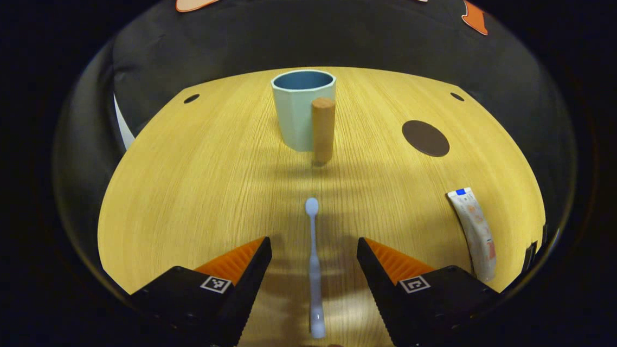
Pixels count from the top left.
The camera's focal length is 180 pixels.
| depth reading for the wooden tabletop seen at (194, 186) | 20.8 cm |
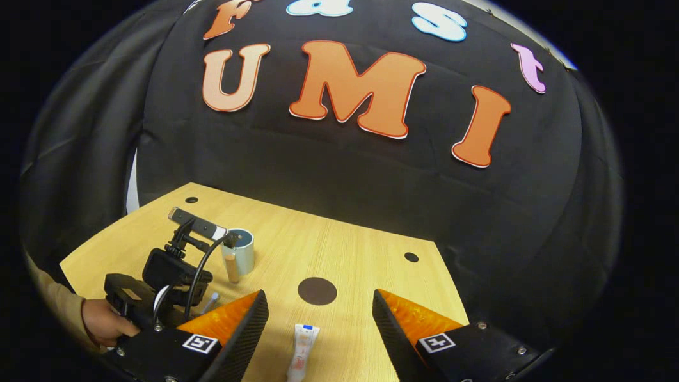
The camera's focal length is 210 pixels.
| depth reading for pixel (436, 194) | 68.0 cm |
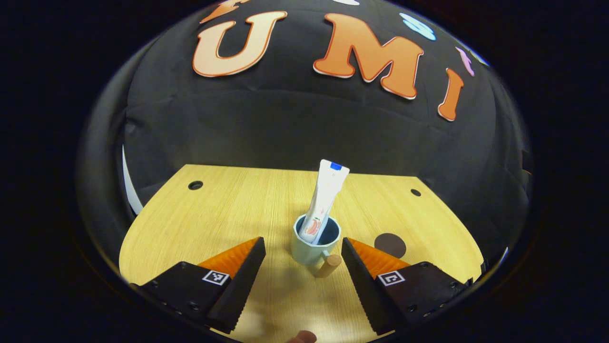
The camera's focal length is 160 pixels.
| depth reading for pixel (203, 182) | 42.9 cm |
